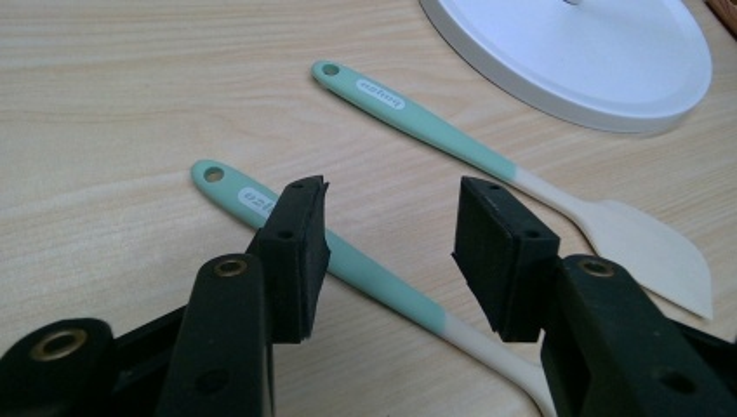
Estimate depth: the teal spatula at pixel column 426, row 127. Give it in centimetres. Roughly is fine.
17 cm
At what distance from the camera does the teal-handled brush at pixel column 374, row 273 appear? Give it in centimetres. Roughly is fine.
14 cm
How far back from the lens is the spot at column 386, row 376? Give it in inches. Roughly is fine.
5 in
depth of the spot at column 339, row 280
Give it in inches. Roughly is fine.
5 in
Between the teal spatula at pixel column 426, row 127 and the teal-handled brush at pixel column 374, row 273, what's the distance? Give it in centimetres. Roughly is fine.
7 cm
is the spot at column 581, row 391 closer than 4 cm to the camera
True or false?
false
